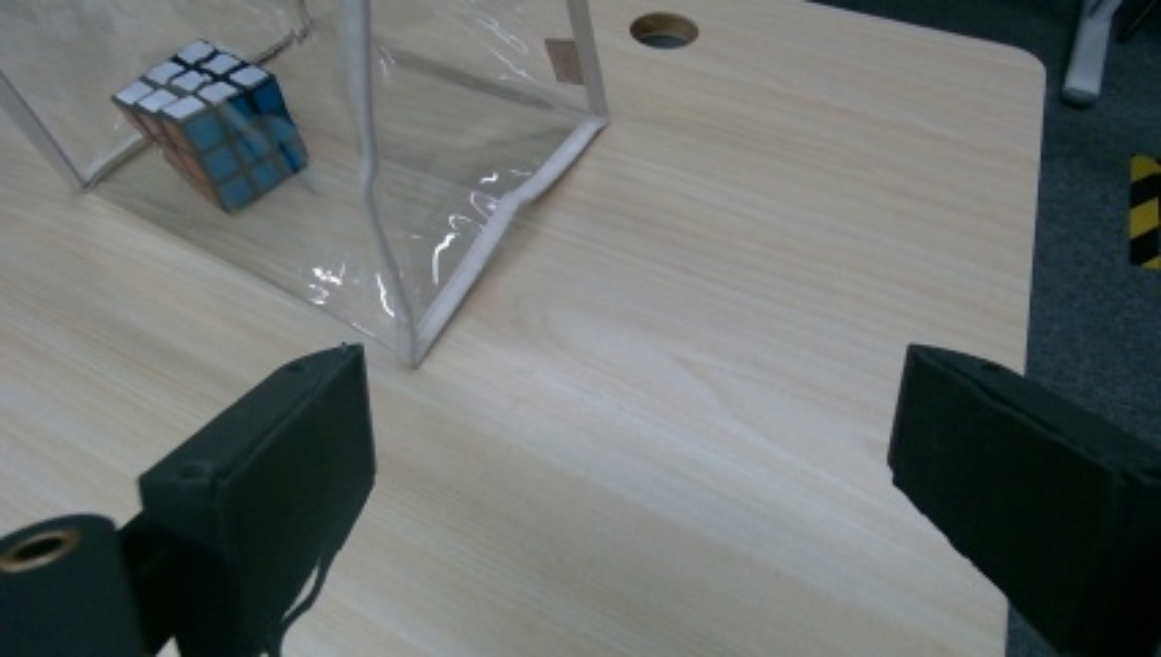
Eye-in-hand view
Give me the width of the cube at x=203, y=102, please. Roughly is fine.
Around 7 centimeters

